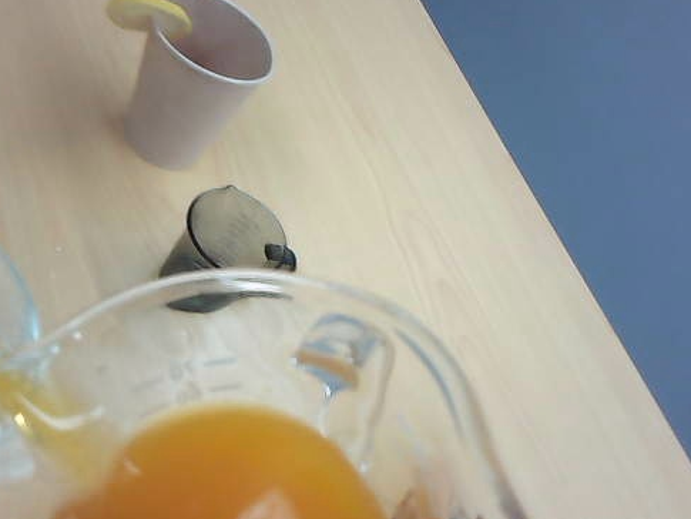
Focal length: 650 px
Tell me: pixel (381, 13) or pixel (128, 258), which is nearer the camera?
Answer: pixel (128, 258)
At what distance from the camera does pixel (660, 46) appear, in cm? Just the number.
Answer: 57.3
Give me the range from the camera to pixel (14, 148). Measure in cm. Just the number.
Answer: 37.2
Tell me the distance from the camera to pixel (606, 375). Measure in cm. Just the number.
Answer: 57.4
Tell me the distance from the camera to pixel (36, 245). Measure in cm. Just the number.
Answer: 34.7
Pixel (381, 321) is how far from the camera, in cm? Just the number.
Answer: 46.3
